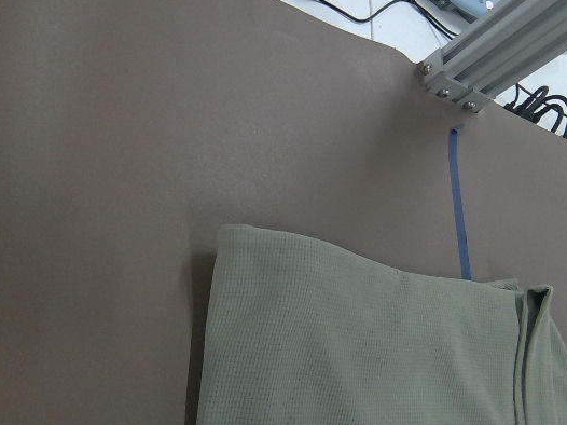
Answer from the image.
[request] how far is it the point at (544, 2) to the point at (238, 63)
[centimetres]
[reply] About 21.8 cm.
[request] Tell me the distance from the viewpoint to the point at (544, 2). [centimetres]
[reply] Roughly 35.7 cm.
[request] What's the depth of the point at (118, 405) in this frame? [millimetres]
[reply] 233 mm.
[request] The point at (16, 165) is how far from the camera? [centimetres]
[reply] Estimated at 25.0 cm.
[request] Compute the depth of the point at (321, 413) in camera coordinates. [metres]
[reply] Approximately 0.282 m.
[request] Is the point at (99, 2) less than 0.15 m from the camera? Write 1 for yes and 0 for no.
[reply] 0
